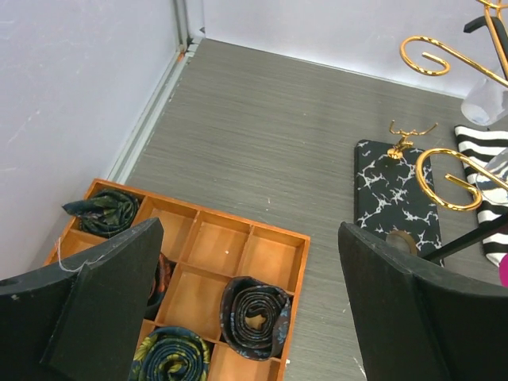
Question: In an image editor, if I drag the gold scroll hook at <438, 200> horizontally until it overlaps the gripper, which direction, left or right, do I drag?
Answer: left

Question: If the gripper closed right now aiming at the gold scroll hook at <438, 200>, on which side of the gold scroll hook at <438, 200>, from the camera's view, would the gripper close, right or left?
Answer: left

